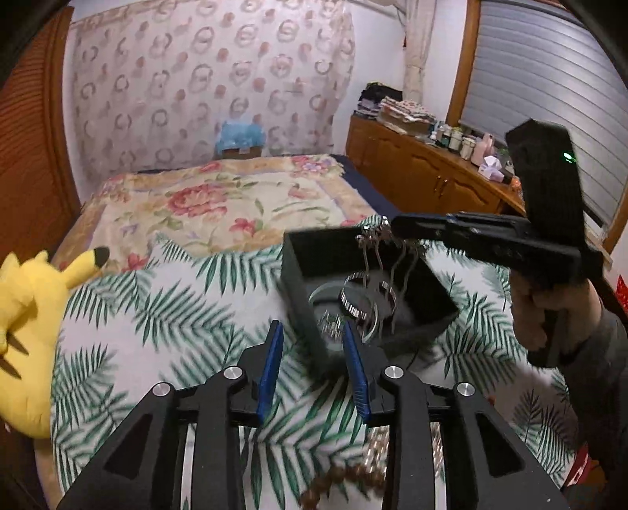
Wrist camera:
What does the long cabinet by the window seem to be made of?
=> It seems to be made of wood.
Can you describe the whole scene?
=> This is a bedroom where a person's hand holds a black gripper device above a dark box containing bracelets and chains, set on a cloth printed with green leaves. A yellow plush toy lies on the left, and a flowery blanket covers the far part of the bed. Behind it are a patterned curtain, a wooden cabinet with various items on top, and a window with closed blinds.
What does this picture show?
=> A hand-held gripper holds some jewellery over a dark open box on a bed, while its own black and blue jaws show in the foreground.
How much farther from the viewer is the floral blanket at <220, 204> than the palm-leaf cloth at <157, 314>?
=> About 69.3 cm
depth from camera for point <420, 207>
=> About 147.0 cm
